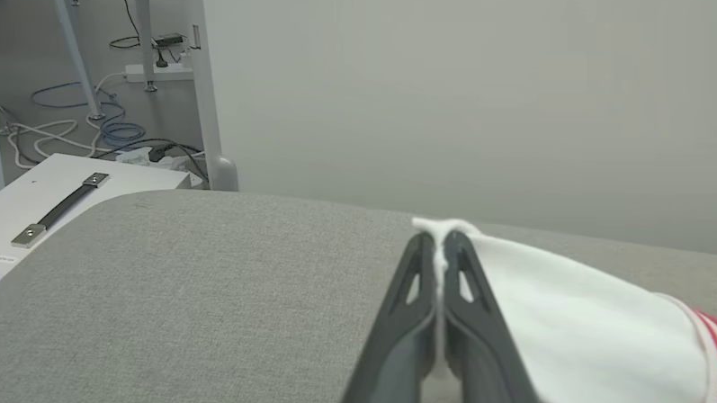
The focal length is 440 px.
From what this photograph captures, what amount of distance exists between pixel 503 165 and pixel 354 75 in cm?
26.7

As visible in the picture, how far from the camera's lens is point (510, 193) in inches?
27.63

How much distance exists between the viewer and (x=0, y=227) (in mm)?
724

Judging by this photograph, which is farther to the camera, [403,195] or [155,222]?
[403,195]

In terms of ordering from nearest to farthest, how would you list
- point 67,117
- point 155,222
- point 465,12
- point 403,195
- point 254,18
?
point 155,222 → point 465,12 → point 254,18 → point 403,195 → point 67,117

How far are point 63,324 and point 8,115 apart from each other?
131.9cm

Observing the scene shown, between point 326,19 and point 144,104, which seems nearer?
point 326,19

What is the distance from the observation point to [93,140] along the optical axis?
4.219 ft

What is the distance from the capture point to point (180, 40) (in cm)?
200.3

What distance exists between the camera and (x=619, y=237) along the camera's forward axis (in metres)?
0.70

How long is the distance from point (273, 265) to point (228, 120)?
0.41 m

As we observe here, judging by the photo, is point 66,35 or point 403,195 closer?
point 403,195

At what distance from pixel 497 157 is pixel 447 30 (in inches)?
8.14

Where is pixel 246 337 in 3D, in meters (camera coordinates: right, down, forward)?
(-0.083, 0.101, 0.336)

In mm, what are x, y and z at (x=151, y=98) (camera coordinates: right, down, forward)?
(-677, -341, 1561)

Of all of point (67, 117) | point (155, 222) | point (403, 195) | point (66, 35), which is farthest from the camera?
point (67, 117)

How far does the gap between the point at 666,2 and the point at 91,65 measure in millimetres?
1854

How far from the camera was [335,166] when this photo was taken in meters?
0.75

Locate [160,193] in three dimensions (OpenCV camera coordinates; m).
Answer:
(-0.216, -0.008, 0.519)

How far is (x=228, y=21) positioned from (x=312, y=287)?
0.45 meters

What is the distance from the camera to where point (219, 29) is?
66.0cm

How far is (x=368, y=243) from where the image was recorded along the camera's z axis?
1.436 feet

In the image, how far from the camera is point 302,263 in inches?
15.96
